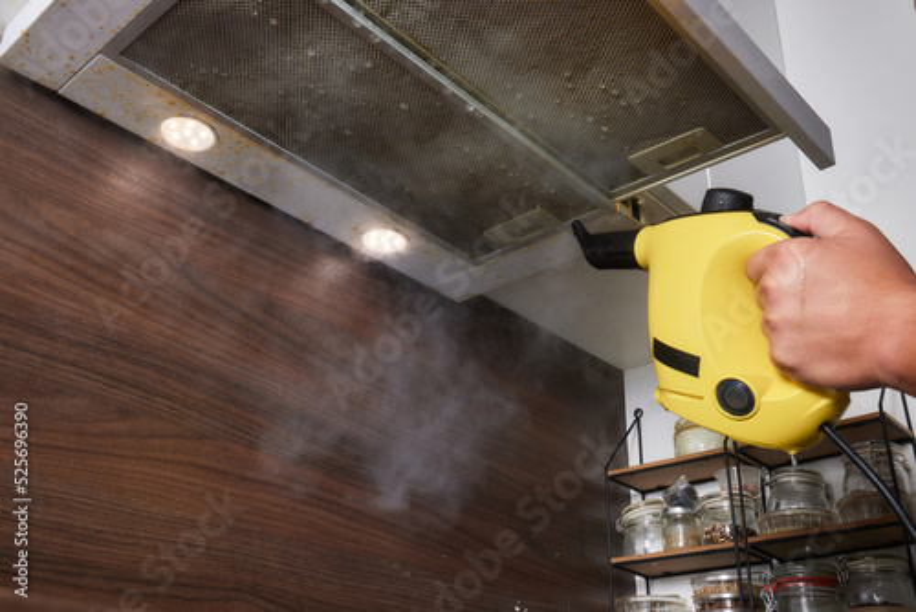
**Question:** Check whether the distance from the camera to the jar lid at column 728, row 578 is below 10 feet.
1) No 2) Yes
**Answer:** 2

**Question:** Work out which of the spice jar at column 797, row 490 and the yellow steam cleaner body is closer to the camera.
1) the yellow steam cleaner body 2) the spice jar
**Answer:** 1

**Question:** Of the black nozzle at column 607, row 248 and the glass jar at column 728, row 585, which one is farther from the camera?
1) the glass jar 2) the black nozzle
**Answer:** 1

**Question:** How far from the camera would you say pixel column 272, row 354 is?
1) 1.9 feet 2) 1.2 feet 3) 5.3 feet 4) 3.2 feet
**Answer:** 3

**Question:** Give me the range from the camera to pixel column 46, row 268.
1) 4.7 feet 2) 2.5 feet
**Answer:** 1

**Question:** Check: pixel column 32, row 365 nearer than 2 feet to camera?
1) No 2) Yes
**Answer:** 1

